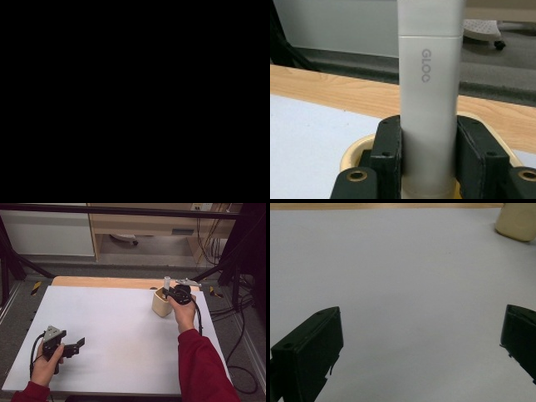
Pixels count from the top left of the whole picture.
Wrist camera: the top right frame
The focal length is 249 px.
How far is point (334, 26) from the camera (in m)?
1.520
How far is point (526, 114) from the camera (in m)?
0.316
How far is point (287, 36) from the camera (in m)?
1.710
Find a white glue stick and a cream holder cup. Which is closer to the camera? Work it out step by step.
White glue stick: pixel (429, 98), depth ≈ 8.4 cm
Cream holder cup: pixel (354, 151), depth ≈ 13.0 cm
Comparison: 8.4 < 13.0
Answer: white glue stick
